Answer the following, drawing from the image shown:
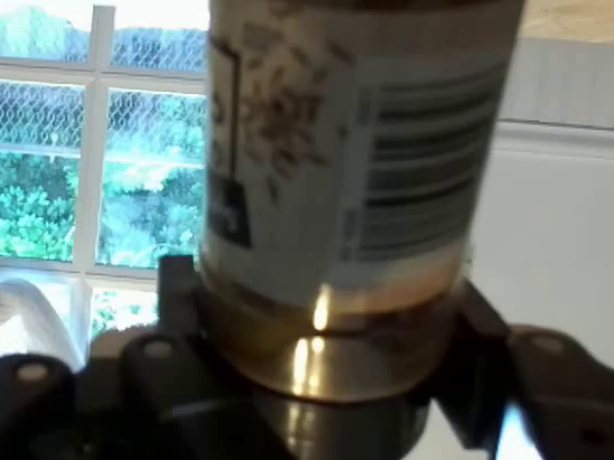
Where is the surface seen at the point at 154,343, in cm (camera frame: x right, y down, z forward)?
(-2.3, 1.7, 12.4)

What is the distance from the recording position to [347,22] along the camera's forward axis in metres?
0.10

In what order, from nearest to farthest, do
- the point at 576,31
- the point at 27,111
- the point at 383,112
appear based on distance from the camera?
the point at 383,112, the point at 576,31, the point at 27,111

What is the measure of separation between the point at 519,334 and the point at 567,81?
1.36m

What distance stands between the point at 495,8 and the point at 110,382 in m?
0.07

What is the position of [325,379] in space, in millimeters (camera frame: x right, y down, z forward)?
(2, 23, 128)

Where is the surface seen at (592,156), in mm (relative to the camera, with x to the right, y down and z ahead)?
(456, -123, 1448)

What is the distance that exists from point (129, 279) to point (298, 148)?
1516mm

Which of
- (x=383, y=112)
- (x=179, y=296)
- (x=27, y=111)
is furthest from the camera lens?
(x=27, y=111)

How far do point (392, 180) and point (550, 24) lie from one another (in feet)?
0.97

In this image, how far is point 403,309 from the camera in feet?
0.41

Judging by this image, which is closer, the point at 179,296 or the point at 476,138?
the point at 476,138

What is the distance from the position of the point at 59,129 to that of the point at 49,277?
290 millimetres

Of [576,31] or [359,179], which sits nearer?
[359,179]

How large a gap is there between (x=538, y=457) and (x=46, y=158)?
1.51 m

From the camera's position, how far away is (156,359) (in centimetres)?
11.8

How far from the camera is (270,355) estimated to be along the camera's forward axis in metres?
0.13

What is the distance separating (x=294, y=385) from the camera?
129mm

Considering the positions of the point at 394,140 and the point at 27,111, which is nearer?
the point at 394,140

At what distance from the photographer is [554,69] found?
1.40 m

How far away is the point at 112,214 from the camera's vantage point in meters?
1.56

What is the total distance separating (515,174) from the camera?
1.43 meters

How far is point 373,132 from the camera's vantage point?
10.9 centimetres
